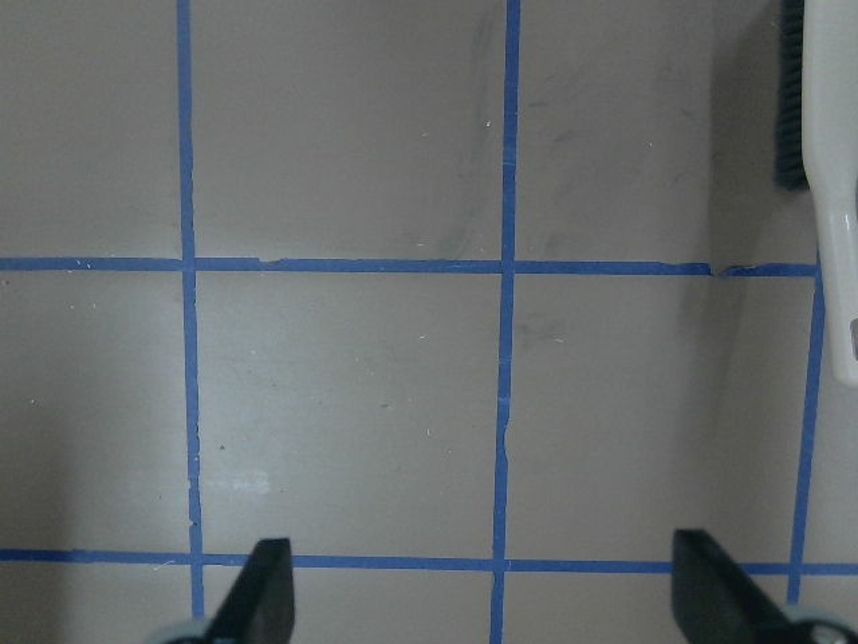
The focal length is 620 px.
fingertip line-up move for the beige brush at pixel (838,201) (inches; positive means right and up) ... 10.1, 4.4
fingers to the beige brush at pixel (838,201) forward along the tool axis (inches) ... 10.5
